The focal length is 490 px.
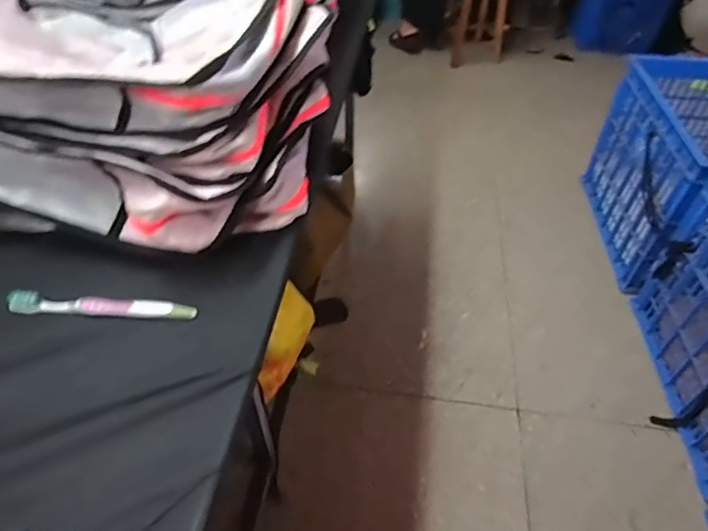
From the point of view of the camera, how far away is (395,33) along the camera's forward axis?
2.547 metres

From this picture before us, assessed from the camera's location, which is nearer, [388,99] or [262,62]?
[262,62]

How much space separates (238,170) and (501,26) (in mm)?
2254

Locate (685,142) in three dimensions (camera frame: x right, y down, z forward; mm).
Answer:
(842, -312, 1226)

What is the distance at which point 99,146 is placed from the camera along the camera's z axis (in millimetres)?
514

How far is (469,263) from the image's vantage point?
1624 millimetres

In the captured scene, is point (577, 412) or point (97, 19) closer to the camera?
point (97, 19)

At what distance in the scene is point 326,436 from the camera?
44.12 inches

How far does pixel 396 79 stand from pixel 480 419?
1.727 m

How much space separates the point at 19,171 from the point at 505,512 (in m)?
1.088

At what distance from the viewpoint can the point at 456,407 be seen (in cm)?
120.5

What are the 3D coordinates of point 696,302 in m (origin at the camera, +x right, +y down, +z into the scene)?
(0.852, 0.092, 1.201)

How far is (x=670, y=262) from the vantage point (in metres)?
1.305

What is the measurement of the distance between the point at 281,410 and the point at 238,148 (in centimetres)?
63.8

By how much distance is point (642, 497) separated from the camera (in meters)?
1.110

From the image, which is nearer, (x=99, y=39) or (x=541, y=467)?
(x=99, y=39)

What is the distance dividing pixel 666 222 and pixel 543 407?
1.968 feet

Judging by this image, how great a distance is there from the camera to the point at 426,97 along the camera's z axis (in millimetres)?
2352

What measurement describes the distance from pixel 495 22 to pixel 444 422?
201.4 cm

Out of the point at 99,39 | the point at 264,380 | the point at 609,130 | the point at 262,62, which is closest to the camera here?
the point at 262,62

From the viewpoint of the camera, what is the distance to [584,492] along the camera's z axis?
111.3 cm

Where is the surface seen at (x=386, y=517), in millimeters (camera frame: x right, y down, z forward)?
(71, 544, 1049)

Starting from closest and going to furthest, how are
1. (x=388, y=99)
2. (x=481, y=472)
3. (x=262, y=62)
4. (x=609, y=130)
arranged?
(x=262, y=62) → (x=481, y=472) → (x=609, y=130) → (x=388, y=99)
